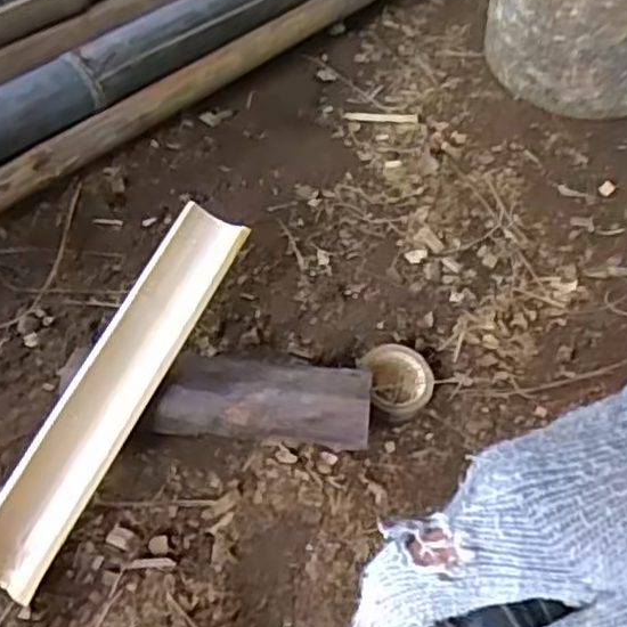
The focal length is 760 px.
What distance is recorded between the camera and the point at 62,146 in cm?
81.6

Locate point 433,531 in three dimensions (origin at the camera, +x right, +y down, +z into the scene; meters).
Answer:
(0.036, 0.064, 0.229)

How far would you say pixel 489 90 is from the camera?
98.7 cm

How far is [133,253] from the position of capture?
0.826 meters

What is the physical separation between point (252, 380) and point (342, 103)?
452mm

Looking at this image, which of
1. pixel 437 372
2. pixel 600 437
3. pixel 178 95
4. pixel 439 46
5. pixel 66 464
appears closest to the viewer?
pixel 600 437

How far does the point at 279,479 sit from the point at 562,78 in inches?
23.84

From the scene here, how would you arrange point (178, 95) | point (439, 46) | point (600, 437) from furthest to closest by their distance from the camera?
1. point (439, 46)
2. point (178, 95)
3. point (600, 437)

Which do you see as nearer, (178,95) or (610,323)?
(610,323)

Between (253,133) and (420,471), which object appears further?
(253,133)

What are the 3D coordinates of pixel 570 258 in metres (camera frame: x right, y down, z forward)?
(0.285, -0.062, 0.841)

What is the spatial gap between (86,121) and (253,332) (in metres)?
0.305

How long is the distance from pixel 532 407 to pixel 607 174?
1.130ft

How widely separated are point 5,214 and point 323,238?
14.00 inches

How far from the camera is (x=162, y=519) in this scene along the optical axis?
65.5 cm

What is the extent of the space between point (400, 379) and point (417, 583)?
511 mm

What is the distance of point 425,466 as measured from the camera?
27.46 inches

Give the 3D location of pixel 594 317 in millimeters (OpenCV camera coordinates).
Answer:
(293, 4, 796)

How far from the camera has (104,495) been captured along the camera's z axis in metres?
0.664

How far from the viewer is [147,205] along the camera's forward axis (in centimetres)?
86.4

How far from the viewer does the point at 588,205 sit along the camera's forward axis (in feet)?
2.912

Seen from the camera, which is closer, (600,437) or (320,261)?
(600,437)

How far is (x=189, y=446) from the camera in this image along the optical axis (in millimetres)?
690
